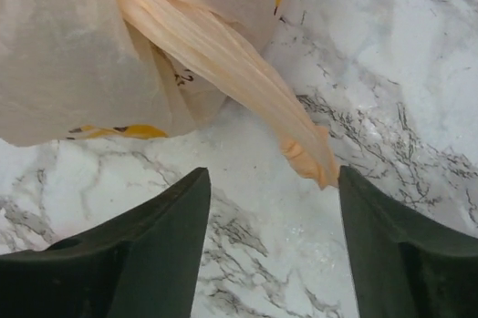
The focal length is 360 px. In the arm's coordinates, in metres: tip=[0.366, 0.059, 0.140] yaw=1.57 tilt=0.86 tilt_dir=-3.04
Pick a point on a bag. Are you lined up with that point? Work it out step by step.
Bag: pixel (136, 14)
Spot straight below the gripper: (298, 150)
Error right in the image ≈ -0.057 m
Error up in the image ≈ 0.068 m
Image right, in the arm's axes = (cos(yaw), sin(yaw)) = (cos(1.57), sin(1.57)) = (0.001, 1.000)
Image up, in the arm's axes = (-sin(yaw), cos(yaw)) = (-1.000, 0.001)
Move = error right · image right + error up · image up = -0.057 · (0.001, 1.000) + 0.068 · (-1.000, 0.001) = (-0.068, -0.057) m
Goal = tip + move = (0.366, 0.059) + (-0.068, -0.057) = (0.298, 0.002) m
Length of the move = √((-0.068)² + (-0.057)²) = 0.089 m
Lined up (within 0.02 m)? 0.089 ≥ 0.02, so no
